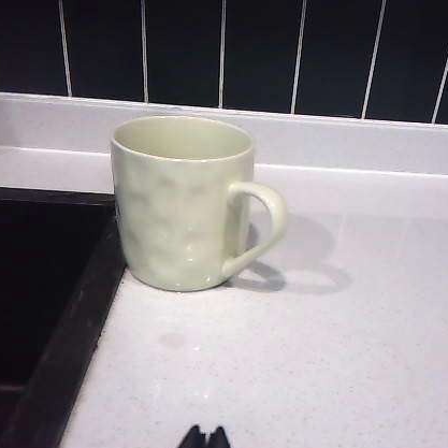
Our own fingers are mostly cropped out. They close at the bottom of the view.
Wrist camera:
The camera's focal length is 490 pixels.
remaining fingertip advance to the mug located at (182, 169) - 19 cm
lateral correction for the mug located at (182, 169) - Left
